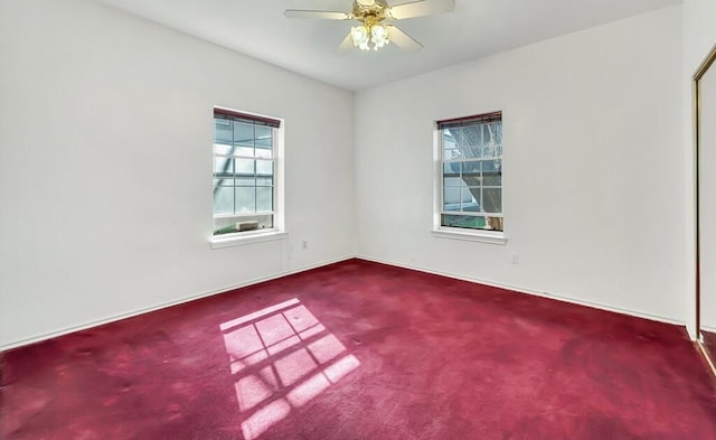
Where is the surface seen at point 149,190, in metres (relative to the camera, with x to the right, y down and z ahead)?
(-2.01, -0.28, 3.08)

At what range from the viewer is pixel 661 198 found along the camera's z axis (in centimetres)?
284

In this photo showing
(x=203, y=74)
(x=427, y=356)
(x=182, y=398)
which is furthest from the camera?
(x=203, y=74)

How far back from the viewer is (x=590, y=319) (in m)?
2.91

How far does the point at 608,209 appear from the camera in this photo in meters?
3.10

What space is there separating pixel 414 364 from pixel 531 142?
2739mm

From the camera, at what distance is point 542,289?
3.54 meters

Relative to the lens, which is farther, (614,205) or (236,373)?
(614,205)

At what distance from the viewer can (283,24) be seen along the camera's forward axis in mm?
3020

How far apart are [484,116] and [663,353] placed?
2824 mm

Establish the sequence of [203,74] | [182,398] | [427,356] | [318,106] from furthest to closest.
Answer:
[318,106], [203,74], [427,356], [182,398]

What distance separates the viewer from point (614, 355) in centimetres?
229

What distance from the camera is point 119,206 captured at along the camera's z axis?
290cm

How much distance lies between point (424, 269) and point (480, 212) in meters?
1.12

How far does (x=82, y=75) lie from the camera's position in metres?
2.66

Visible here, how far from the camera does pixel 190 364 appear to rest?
221 cm

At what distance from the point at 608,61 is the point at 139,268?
192 inches

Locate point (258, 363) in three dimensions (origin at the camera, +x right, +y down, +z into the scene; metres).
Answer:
(-0.69, 1.00, 2.24)

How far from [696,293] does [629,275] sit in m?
0.55

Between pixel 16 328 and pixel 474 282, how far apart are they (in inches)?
172

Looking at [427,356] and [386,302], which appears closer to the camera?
[427,356]

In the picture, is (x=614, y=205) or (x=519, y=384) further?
(x=614, y=205)

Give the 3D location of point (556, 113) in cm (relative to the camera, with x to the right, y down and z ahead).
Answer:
(207, -111, 334)
